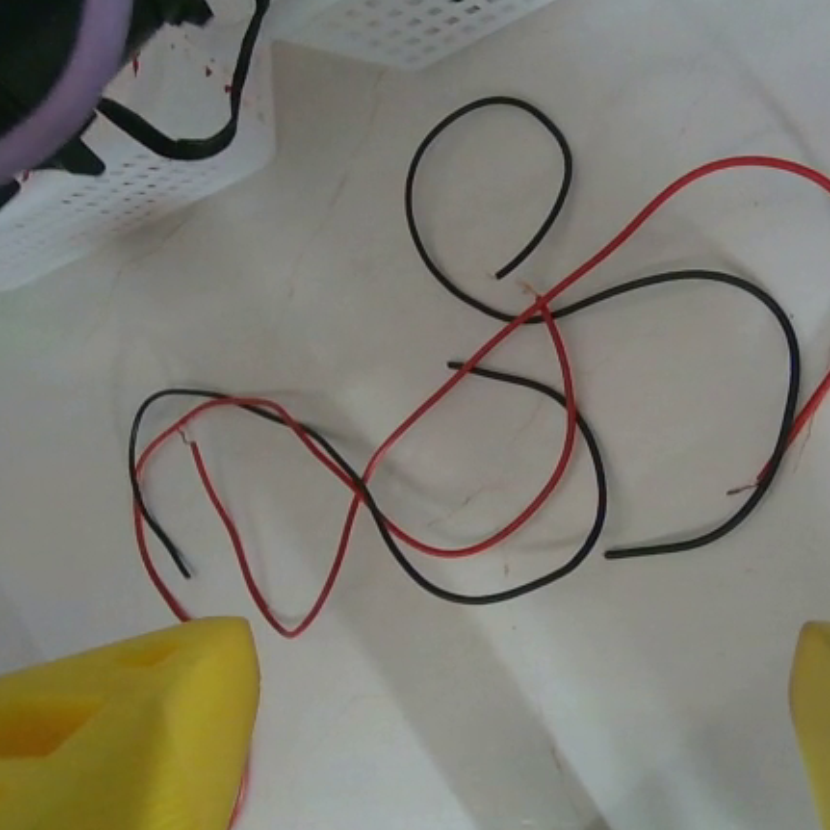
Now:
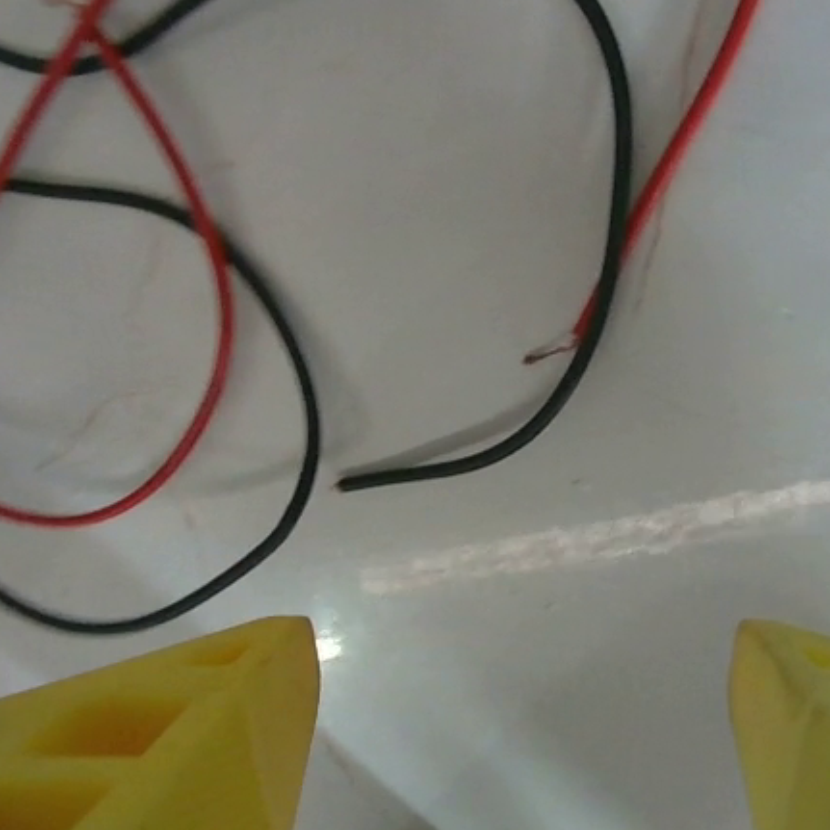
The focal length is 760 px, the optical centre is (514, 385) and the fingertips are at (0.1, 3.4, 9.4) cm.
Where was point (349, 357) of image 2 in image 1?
[628, 480]
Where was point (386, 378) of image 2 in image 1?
[646, 494]
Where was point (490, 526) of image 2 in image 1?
[690, 593]
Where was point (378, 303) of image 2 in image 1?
[650, 452]
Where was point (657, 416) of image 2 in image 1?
[799, 535]
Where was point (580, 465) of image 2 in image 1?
[750, 560]
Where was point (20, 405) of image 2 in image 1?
[432, 486]
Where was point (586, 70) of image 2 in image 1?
[778, 349]
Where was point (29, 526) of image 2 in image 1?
[418, 550]
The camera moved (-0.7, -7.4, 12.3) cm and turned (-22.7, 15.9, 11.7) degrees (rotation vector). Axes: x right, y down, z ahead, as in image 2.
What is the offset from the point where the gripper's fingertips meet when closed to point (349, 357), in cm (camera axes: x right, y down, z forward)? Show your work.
Match in image 1: (628, 480)
Lens distortion: small
Corrected for the turn = (628, 480) rotated by (22.7, -15.9, -11.7) degrees = (400, 170)
Shift in y = 170 - 357 = -187 px
Pixels from centre = 170 - 385 = -215 px
Depth = (focal length * move down - pixels from centre * move ahead) / shift = (760 * (-7.4) - (-215) * 12.3) / (-187) = (-5624 - (-2644.5)) / (-187) = -2979.5 / (-187) = 15.9 cm
Right of the camera = (x - centre x) * depth / focal length = (349 - 514) * 15.9 / 760 = -3.5 cm
Down from the camera = (y - centre y) * depth / focal length = (357 - 385) * 15.9 / 760 = -0.6 cm
Offset = (right, down, depth) - fingertips = (-3.5, -0.6, 15.9) - (0.1, 3.4, 9.4) = (-3.6, -4.0, 6.5) cm
Would the fingertips close on that exact spot? no
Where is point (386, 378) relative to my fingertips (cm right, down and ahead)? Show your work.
Match in image 1: (646, 494)
Lens distortion: small
Corrected for the turn = (646, 494) rotated by (22.7, -15.9, -11.7) degrees = (421, 181)
Shift in y = 181 - 378 = -197 px
Pixels from centre = 181 - 385 = -204 px
Depth = (focal length * move down - pixels from centre * move ahead) / shift = (760 * (-7.4) - (-204) * 12.3) / (-197) = (-5624 - (-2509.2)) / (-197) = -3114.8 / (-197) = 15.8 cm
Right of the camera = (x - centre x) * depth / focal length = (386 - 514) * 15.8 / 760 = -2.7 cm
Down from the camera = (y - centre y) * depth / focal length = (378 - 385) * 15.8 / 760 = -0.1 cm
Offset = (right, down, depth) - fingertips = (-2.7, -0.1, 15.8) - (0.1, 3.4, 9.4) = (-2.8, -3.5, 6.4) cm
Would the fingertips close on that exact spot? no
